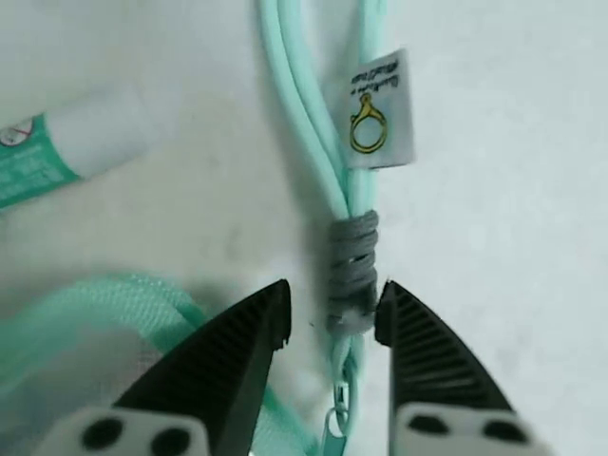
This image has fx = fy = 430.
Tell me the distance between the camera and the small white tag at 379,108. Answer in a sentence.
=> That's 13 cm.
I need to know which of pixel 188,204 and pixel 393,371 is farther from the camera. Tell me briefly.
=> Pixel 188,204, I'd say.
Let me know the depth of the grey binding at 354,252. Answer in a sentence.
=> I'd estimate 14 cm.
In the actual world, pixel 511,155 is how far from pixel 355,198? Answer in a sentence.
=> That's roughly 7 cm.
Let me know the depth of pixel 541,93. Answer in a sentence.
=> The camera is 17 cm from pixel 541,93.
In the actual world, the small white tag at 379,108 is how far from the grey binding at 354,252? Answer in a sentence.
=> My estimate is 5 cm.
